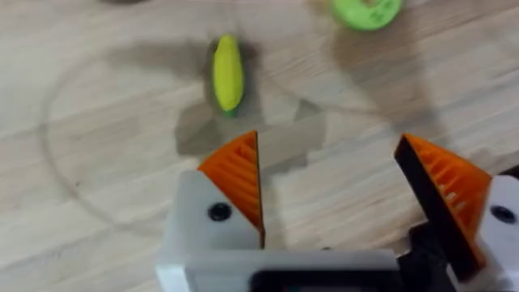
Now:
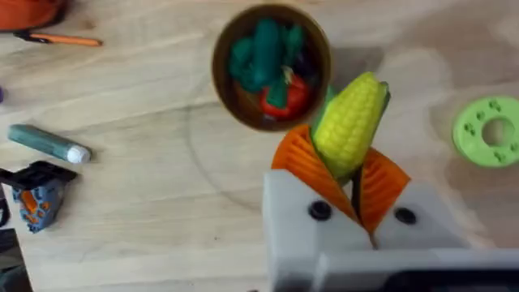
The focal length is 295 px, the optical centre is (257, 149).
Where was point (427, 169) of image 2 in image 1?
[315, 44]
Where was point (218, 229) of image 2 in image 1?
[74, 153]
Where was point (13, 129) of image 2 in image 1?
out of view
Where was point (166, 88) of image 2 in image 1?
out of view
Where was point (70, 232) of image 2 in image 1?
out of view
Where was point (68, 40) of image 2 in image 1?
out of view
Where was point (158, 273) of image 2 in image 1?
out of view
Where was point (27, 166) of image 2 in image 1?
out of view
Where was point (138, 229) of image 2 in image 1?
out of view
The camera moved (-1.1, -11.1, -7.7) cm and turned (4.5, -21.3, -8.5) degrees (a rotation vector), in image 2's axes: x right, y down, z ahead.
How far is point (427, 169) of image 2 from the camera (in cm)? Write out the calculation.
In image 1: (315, 44)
Lens distortion: small
Corrected for the turn = (315, 44) rotated by (-4.5, 21.3, 8.5) degrees = (457, 74)
Parallax in y = 74 - 169 = -95 px
Pixels from centre = 74 - 149 = -75 px
Depth = (focal length · move down - pixels from centre · move ahead) / parallax = (295 · (-11.1) - (-75) · (-7.7)) / (-95) = (-3274.5 - 577.5) / (-95) = -3852 / (-95) = 40.5 cm
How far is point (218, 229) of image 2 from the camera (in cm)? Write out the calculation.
In image 1: (74, 153)
Lens distortion: small
Corrected for the turn = (74, 153) rotated by (-4.5, 21.3, 8.5) degrees = (201, 158)
Parallax in y = 158 - 229 = -71 px
Pixels from centre = 158 - 149 = 9 px
Depth = (focal length · move down - pixels from centre · move ahead) / parallax = (295 · (-11.1) - 9 · (-7.7)) / (-71) = (-3274.5 - (-69.3)) / (-71) = -3205.2 / (-71) = 45.1 cm
